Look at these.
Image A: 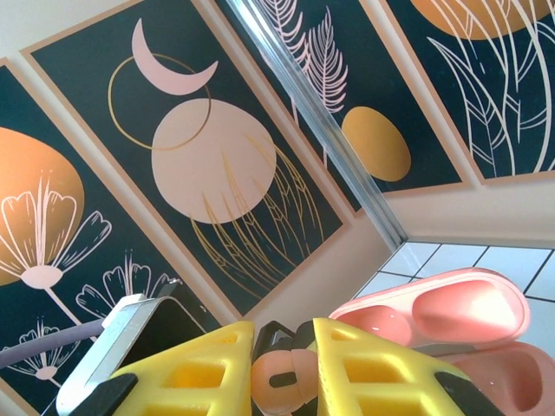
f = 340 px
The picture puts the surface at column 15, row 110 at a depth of 56.4 cm.
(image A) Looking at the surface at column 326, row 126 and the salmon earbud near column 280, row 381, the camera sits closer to the salmon earbud near column 280, row 381.
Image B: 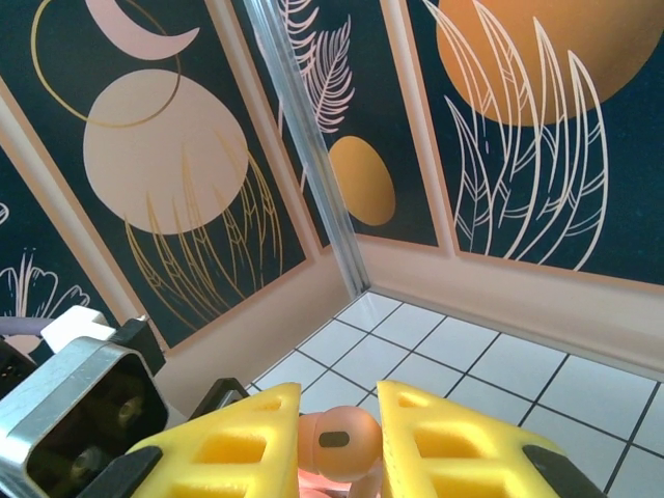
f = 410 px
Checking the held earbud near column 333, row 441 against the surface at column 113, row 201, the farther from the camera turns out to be the surface at column 113, row 201.
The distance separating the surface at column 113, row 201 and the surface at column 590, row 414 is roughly 69.7 cm.
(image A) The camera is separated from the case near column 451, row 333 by 10.1 cm.
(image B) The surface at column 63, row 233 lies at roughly 57.7 cm from the camera.
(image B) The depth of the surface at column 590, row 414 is 47.2 cm.
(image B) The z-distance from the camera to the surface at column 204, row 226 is 70.4 cm.
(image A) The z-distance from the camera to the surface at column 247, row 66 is 72.6 cm.
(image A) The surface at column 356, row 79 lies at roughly 63.6 cm from the camera.
